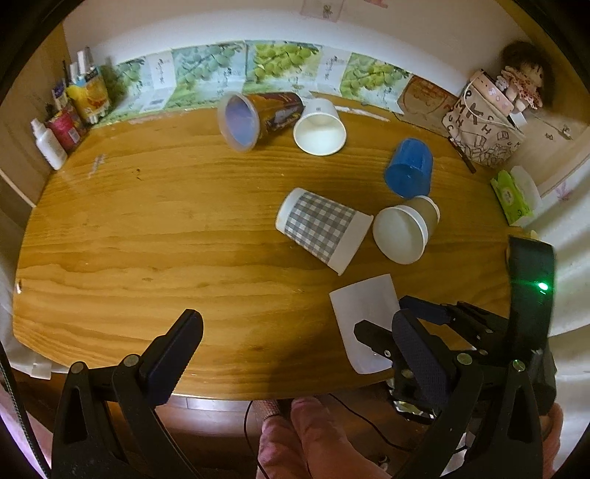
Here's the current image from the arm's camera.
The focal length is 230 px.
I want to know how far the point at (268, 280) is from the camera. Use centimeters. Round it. 24
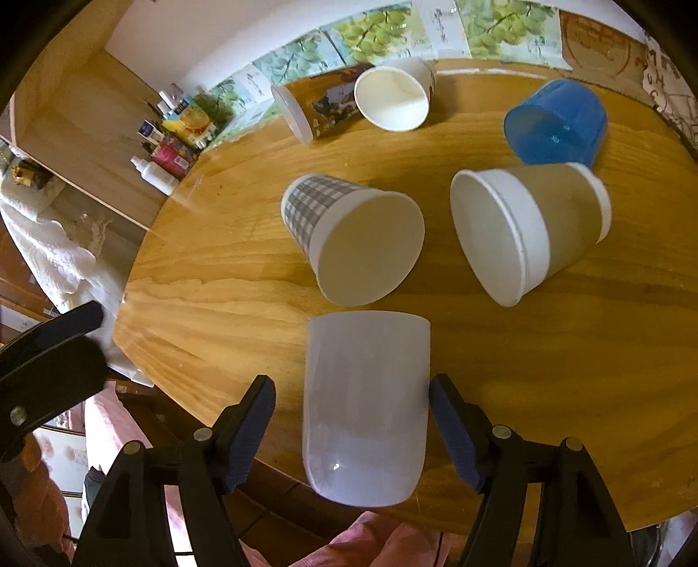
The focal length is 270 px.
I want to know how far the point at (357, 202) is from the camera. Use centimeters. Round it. 12
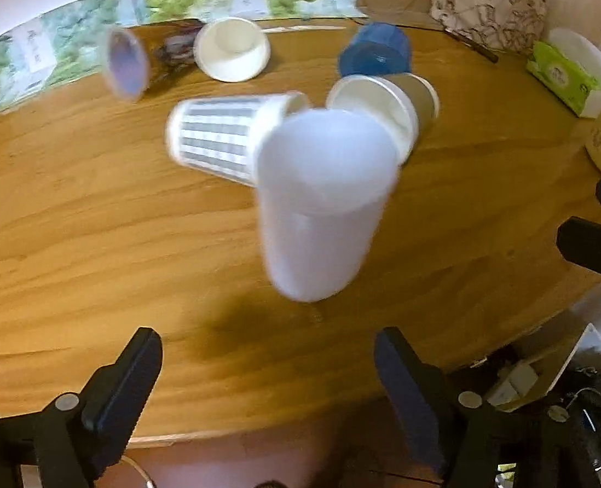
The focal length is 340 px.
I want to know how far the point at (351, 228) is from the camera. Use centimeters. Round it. 13
